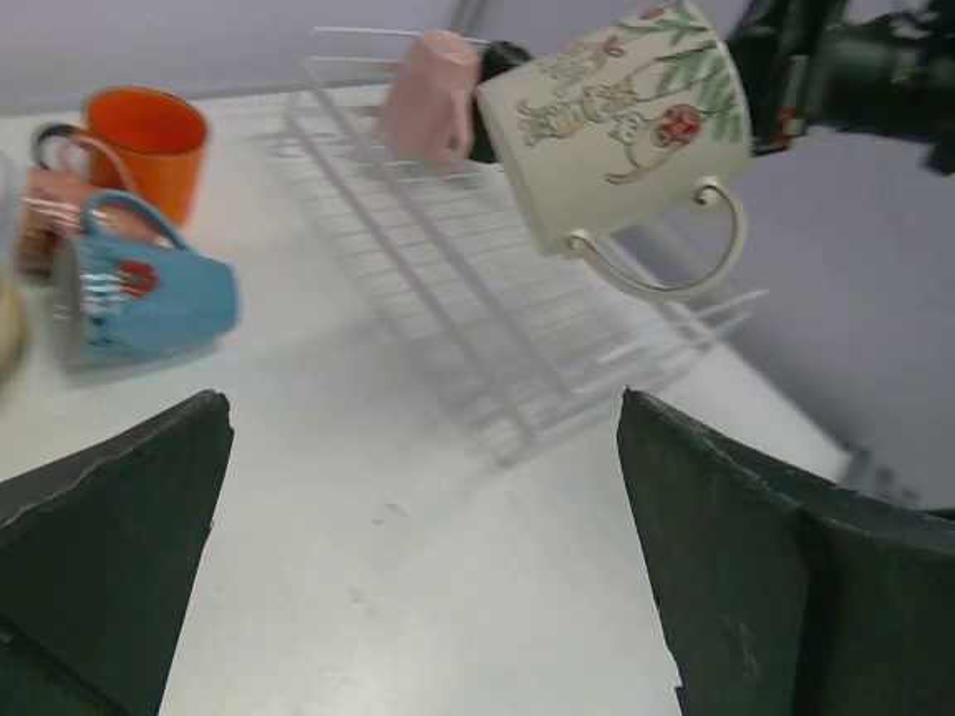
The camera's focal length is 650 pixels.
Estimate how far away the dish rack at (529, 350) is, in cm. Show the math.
True span: about 44.8 cm
Edge pixels: (283, 118), (646, 388)
Span in pixels = sqrt((646 - 283)^2 + (388 - 118)^2) = 452 px
Distance from the camera = focal length * true span / span in pixels = 650 * 44.8 / 452 = 64.4 cm
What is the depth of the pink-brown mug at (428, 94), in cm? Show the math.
True span: about 12.3 cm
Edge pixels: (423, 161), (434, 31)
Span in pixels = sqrt((434 - 423)^2 + (161 - 31)^2) = 130 px
Distance from the camera = focal length * true span / span in pixels = 650 * 12.3 / 130 = 61.5 cm
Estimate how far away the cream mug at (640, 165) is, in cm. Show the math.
True span: about 11.5 cm
Edge pixels: (526, 218), (749, 115)
Span in pixels = sqrt((749 - 526)^2 + (218 - 115)^2) = 246 px
Distance from the camera = focal length * true span / span in pixels = 650 * 11.5 / 246 = 30.4 cm
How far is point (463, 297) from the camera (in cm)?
62.8
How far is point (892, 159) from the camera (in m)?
0.629
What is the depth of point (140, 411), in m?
0.427
